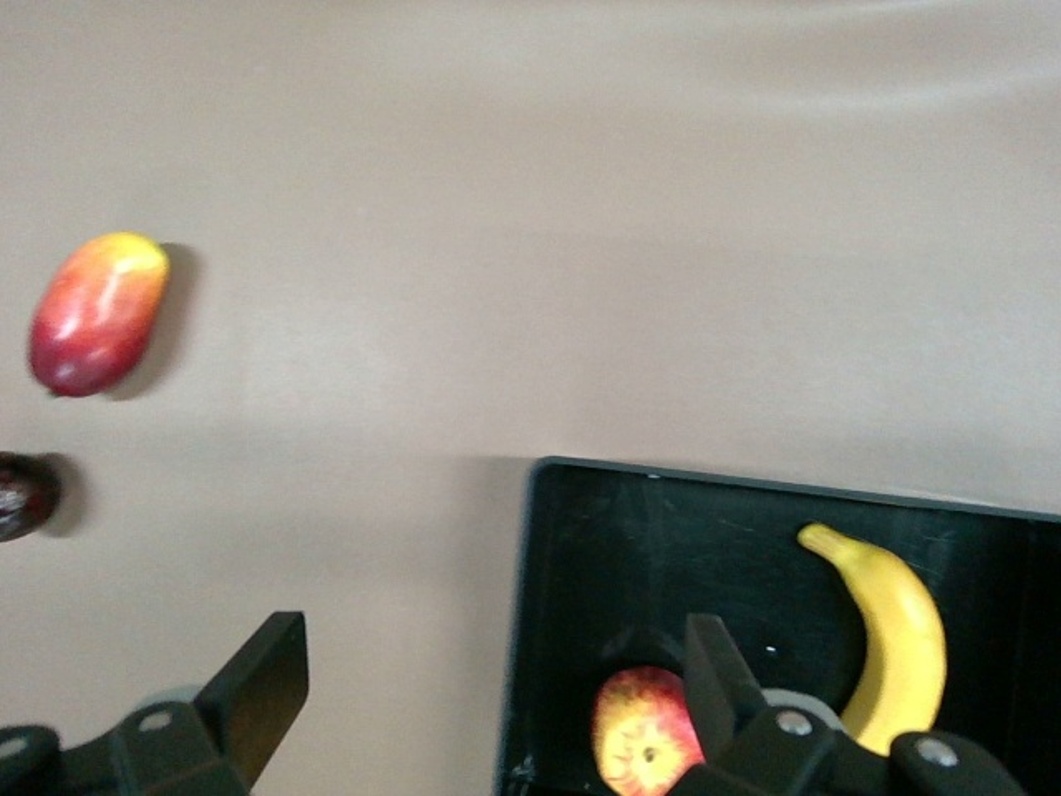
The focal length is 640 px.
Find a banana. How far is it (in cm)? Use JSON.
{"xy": [887, 637], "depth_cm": 37.2}
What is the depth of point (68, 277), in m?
0.41
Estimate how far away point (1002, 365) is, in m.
0.40
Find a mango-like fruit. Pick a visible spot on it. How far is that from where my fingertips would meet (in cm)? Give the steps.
Where the fingertips would meet: pixel (495, 648), depth ≈ 16.4 cm
Mango-like fruit: pixel (98, 314), depth ≈ 41.0 cm
Ahead = object depth - fingertip depth = 41.0 - 16.4 = 24.6 cm
Right of the fingertips ≈ -27.1 cm
Down from the fingertips ≈ -12.1 cm
Straight-line distance = sqrt(ahead^2 + right^2 + down^2) = sqrt(24.6^2 + (-27.1)^2 + (-12.1)^2) = 38.5 cm
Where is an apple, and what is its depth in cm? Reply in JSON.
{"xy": [645, 730], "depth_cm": 35.6}
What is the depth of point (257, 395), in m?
0.45
